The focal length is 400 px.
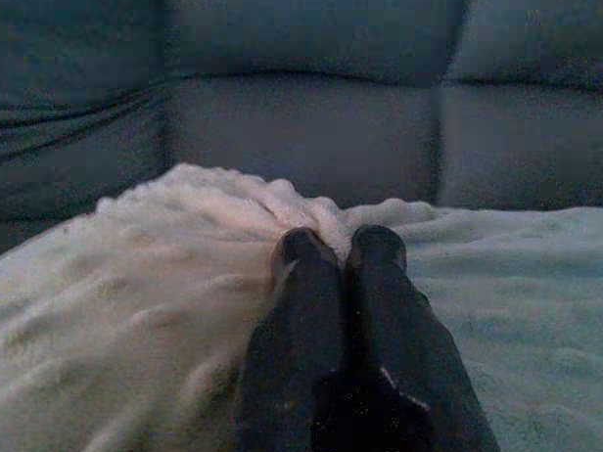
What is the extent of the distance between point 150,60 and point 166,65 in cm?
2.6

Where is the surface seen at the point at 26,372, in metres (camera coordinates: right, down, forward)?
(-0.050, 0.026, 0.073)

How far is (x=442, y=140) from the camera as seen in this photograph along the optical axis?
0.790 meters

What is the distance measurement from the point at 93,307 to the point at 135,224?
0.045m

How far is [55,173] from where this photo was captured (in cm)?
64.4

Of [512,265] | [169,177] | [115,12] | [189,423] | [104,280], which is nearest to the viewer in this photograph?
[189,423]

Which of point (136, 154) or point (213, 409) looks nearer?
point (213, 409)

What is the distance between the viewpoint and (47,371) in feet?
0.237

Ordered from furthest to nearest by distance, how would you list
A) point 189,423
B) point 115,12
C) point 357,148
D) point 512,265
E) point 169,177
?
point 357,148 > point 115,12 > point 169,177 > point 512,265 > point 189,423

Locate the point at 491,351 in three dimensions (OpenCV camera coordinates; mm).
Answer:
(43, 29, 89)

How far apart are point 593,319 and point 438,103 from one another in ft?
2.471

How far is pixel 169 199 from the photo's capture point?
0.149m

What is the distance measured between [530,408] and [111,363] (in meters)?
0.080

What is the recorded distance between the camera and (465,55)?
746 mm

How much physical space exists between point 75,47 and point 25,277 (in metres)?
0.625

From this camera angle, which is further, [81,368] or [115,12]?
[115,12]

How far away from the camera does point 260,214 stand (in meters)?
0.125

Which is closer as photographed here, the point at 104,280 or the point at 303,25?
the point at 104,280

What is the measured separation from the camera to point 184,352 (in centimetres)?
7.8

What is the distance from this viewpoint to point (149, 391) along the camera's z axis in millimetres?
72

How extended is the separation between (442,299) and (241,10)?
645 mm

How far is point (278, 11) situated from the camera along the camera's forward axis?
0.634m

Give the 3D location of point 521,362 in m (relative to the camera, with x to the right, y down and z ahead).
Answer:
(0.048, 0.030, 0.087)
